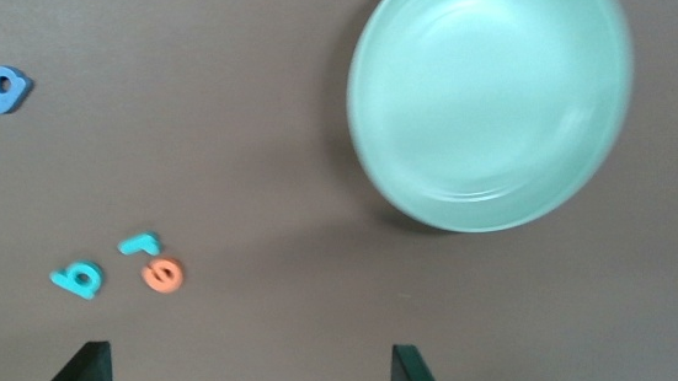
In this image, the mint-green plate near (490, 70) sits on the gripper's right.
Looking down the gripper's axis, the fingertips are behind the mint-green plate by 19 cm.
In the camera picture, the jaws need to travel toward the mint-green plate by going up.
